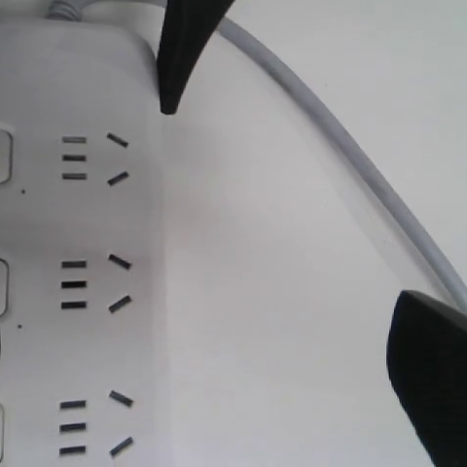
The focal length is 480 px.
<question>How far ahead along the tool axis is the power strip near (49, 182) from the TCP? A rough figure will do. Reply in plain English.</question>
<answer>The gripper's remaining advance to be level with the power strip near (49, 182) is 0.05 metres.</answer>
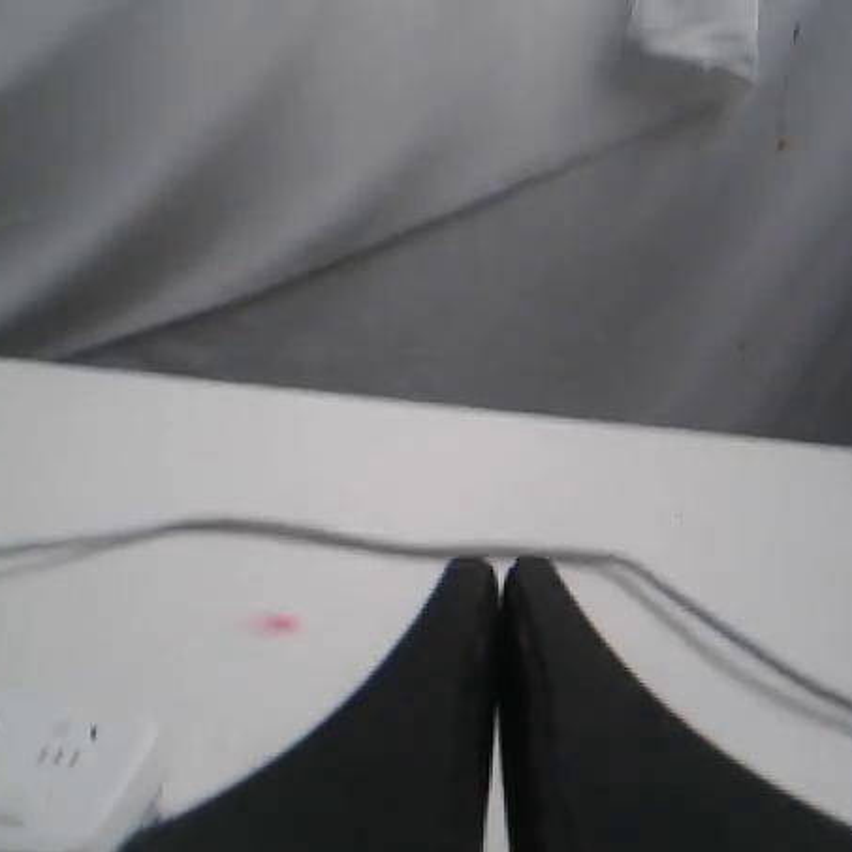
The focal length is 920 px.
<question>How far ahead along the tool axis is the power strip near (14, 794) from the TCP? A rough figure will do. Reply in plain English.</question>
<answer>The gripper's remaining advance to be level with the power strip near (14, 794) is 0.17 metres.</answer>
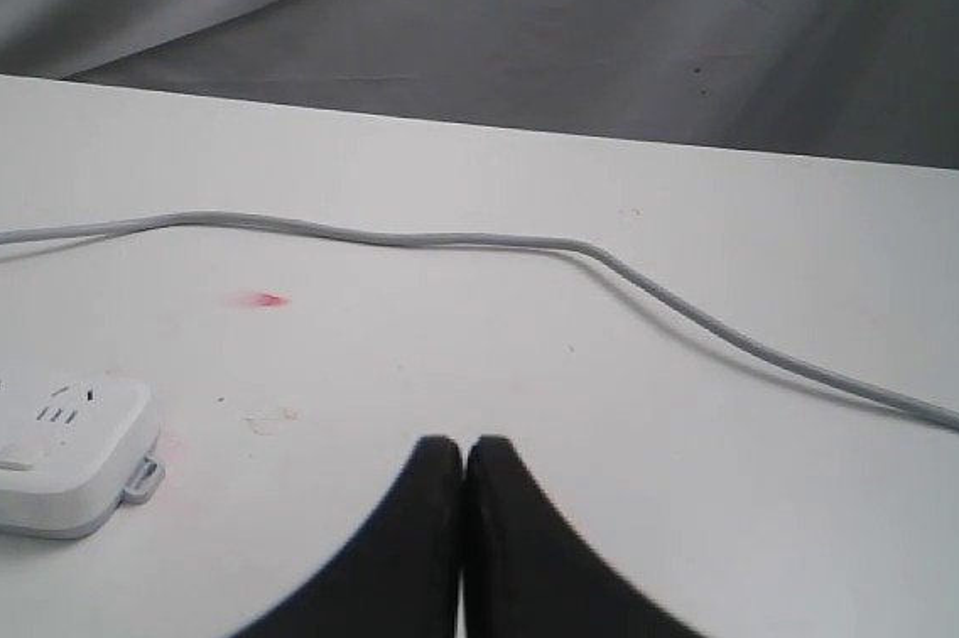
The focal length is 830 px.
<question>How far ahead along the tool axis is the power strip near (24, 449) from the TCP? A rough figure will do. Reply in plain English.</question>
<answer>The gripper's remaining advance to be level with the power strip near (24, 449) is 0.19 metres.</answer>
